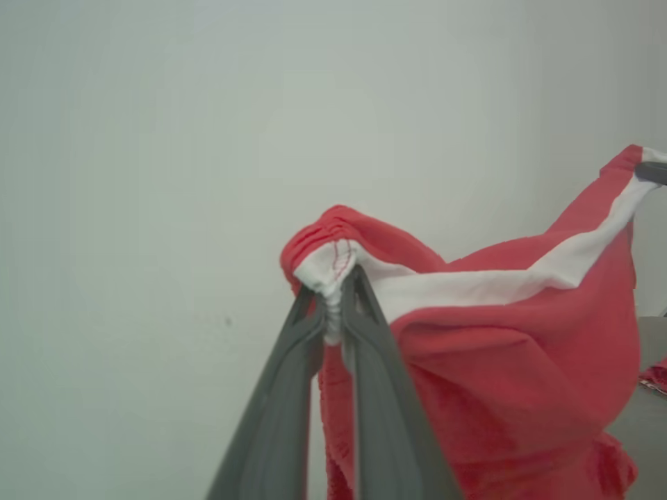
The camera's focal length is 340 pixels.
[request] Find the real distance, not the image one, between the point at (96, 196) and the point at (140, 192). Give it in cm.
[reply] ~3.5cm
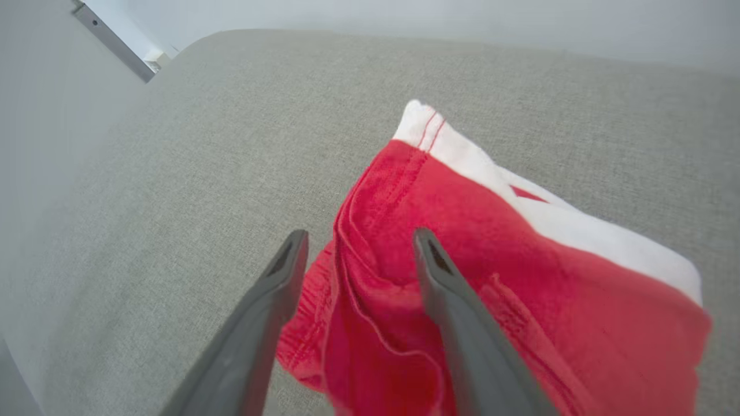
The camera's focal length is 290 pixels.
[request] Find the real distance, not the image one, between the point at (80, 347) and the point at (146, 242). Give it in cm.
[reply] ~10.1cm
